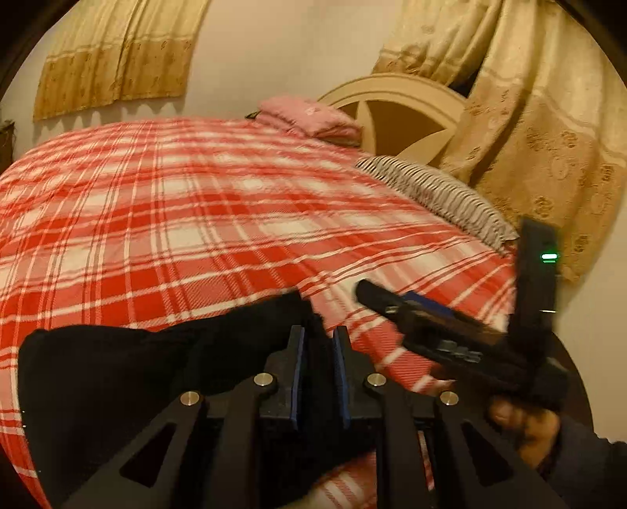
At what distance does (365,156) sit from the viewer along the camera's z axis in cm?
107.1

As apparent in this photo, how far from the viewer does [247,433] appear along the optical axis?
0.05 m

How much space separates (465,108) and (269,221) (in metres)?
1.01

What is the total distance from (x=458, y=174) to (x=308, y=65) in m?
1.61

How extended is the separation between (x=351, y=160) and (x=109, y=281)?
90.5 centimetres

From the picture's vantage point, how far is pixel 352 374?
8.0 centimetres

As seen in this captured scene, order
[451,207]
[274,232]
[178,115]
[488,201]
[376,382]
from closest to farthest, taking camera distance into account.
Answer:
1. [376,382]
2. [274,232]
3. [451,207]
4. [488,201]
5. [178,115]

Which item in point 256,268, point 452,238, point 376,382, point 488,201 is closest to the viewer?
point 376,382

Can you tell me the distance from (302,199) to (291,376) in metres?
0.41

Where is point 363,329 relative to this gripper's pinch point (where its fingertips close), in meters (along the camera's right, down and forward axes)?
(0.046, 0.023, 0.098)

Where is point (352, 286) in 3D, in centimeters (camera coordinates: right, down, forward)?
(4.2, 1.8, 27.2)

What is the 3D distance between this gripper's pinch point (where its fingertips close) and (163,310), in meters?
0.14

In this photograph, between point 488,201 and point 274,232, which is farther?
point 488,201

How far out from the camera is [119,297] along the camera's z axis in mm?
171

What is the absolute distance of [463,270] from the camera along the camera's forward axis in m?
0.36

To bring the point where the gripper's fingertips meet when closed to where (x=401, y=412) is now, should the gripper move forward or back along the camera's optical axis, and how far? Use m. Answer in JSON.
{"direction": "back", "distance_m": 0.072}

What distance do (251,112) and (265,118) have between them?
86.0 centimetres

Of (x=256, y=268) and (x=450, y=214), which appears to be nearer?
(x=256, y=268)

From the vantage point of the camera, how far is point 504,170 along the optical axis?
0.65 meters

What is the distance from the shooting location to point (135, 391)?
9.4 centimetres

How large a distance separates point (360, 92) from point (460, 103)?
0.62 meters

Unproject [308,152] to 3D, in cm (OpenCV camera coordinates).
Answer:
(-2.5, -42.0, 78.8)

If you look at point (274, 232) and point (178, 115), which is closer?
point (274, 232)

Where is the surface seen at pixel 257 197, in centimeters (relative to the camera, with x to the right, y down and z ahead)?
(-10.1, -12.8, 40.1)

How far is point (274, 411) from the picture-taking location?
63 mm

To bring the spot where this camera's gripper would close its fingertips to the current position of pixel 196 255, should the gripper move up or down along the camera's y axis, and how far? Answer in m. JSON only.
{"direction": "up", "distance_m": 0.052}

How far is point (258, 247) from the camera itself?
0.29 meters
